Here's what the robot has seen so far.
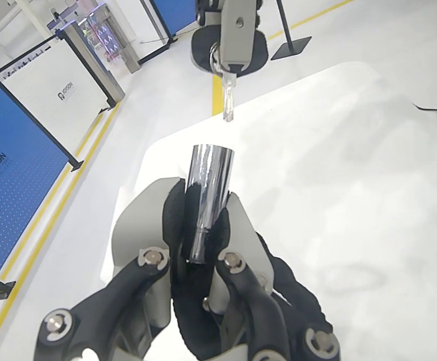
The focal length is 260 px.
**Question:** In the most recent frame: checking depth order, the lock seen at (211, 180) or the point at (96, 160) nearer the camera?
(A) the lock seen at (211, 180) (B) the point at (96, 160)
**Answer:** (A) the lock seen at (211, 180)

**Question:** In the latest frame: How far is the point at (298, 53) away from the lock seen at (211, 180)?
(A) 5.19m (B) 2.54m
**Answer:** (B) 2.54m

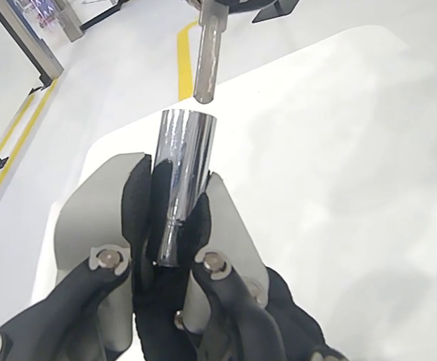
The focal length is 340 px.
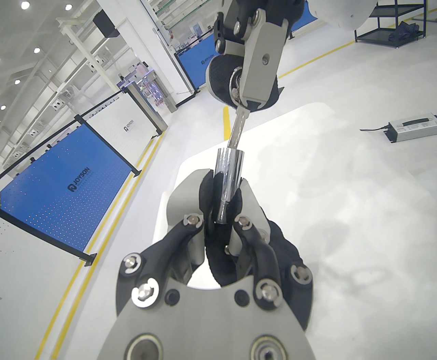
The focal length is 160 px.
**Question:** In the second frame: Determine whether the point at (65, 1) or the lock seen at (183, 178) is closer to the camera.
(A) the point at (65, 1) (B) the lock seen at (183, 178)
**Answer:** (B) the lock seen at (183, 178)

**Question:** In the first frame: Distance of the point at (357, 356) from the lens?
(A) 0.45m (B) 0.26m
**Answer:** (B) 0.26m

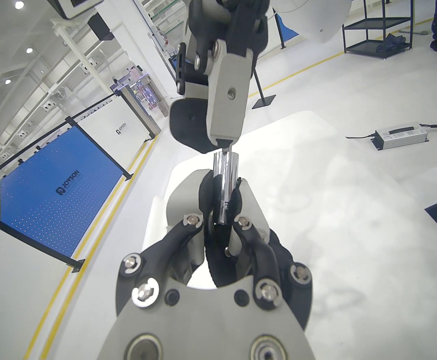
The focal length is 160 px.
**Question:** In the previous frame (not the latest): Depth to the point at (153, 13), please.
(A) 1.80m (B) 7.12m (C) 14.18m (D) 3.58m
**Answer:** (D) 3.58m

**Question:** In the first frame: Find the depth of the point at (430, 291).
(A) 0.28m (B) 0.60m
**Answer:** (A) 0.28m

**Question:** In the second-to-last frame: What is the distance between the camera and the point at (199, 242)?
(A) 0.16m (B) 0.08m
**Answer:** (B) 0.08m

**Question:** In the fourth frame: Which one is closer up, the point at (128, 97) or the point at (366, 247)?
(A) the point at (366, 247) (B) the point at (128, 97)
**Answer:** (A) the point at (366, 247)

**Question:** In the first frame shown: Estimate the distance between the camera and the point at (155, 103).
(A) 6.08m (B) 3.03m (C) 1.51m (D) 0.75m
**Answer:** (B) 3.03m

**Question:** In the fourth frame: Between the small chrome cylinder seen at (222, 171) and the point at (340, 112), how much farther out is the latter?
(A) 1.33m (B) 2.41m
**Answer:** (A) 1.33m

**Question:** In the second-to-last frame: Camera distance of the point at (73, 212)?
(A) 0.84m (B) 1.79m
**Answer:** (B) 1.79m

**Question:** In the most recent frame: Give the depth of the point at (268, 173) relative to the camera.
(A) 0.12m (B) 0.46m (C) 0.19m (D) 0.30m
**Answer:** (B) 0.46m

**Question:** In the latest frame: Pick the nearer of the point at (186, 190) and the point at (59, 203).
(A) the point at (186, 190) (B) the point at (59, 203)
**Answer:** (A) the point at (186, 190)

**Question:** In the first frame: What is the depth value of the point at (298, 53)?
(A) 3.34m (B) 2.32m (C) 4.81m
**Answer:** (B) 2.32m

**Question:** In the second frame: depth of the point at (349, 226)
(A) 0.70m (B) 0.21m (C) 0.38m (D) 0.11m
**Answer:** (C) 0.38m

